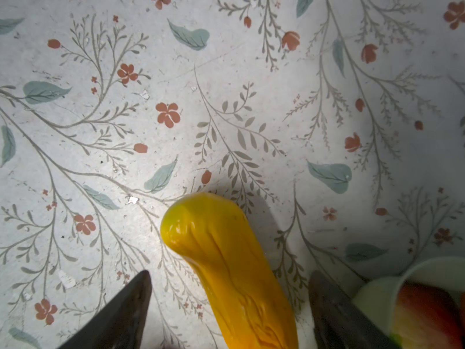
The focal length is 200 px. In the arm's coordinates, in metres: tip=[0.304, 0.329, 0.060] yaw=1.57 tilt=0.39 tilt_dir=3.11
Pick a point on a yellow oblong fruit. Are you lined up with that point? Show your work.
Yellow oblong fruit: at (206, 231)
Going straight down, the gripper lands at: (228, 269)
Error right in the image ≈ -0.011 m
Error up in the image ≈ 0.020 m
Image right, in the arm's axes = (cos(yaw), sin(yaw)) = (cos(1.57), sin(1.57)) = (0.001, 1.000)
Image up, in the arm's axes = (-sin(yaw), cos(yaw)) = (-1.000, 0.001)
Move = error right × image right + error up × image up = -0.011 × (0.001, 1.000) + 0.020 × (-1.000, 0.001) = (-0.020, -0.011) m
New position = tip + move = (0.304, 0.329) + (-0.020, -0.011) = (0.284, 0.318) m
Distance to move = √((-0.020)² + (-0.011)²) = 0.023 m
Lined up (within 0.02 m)? 0.023 ≥ 0.02, so no
